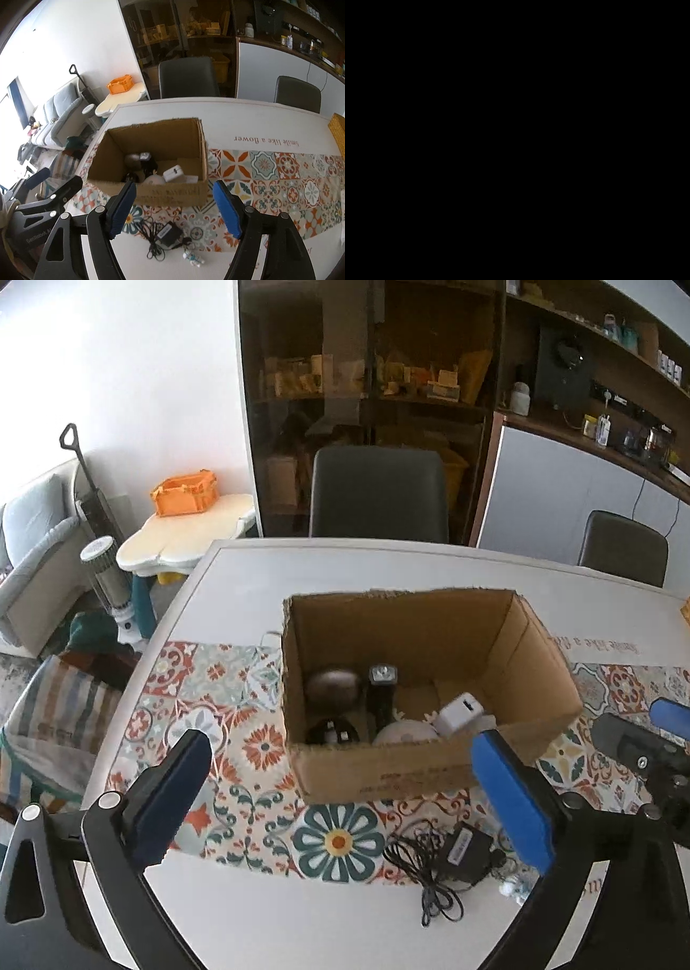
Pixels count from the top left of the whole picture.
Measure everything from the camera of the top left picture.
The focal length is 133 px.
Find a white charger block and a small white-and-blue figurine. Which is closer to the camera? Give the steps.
White charger block: pixel (174, 173), depth ≈ 29.5 cm
Small white-and-blue figurine: pixel (193, 258), depth ≈ 20.6 cm
Compare the depths: 20.6 < 29.5
Closer: small white-and-blue figurine
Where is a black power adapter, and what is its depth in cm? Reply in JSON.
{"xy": [169, 233], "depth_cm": 24.7}
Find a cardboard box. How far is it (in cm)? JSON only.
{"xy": [172, 194], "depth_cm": 22.2}
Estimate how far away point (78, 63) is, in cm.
128.3
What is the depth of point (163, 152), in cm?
36.6
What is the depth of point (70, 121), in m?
1.438
